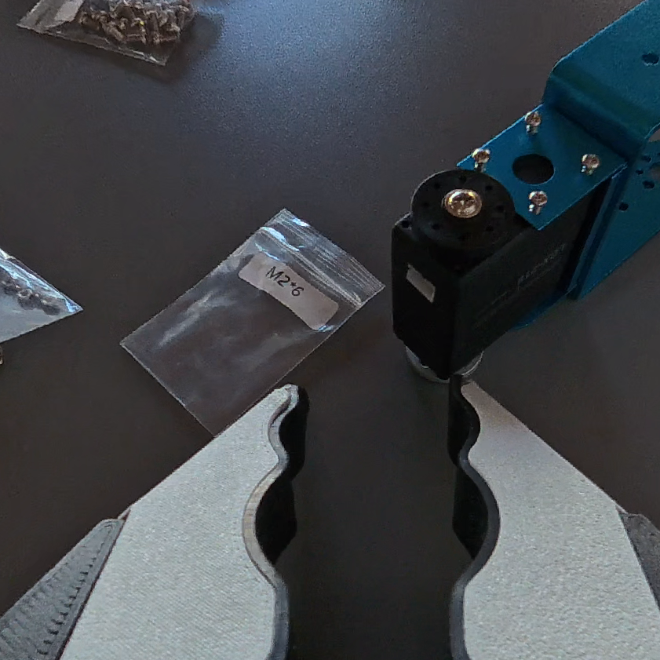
camera depth of the spot at (293, 173):
20.6 cm.
camera depth of the spot at (430, 11):
24.4 cm.
camera depth of the spot at (494, 543):
8.3 cm.
camera depth of the spot at (379, 635):
12.8 cm.
camera depth of the spot at (622, 138):
12.9 cm.
camera depth of the spot at (67, 612):
7.7 cm.
distance from camera to the spot at (621, 474):
14.3 cm.
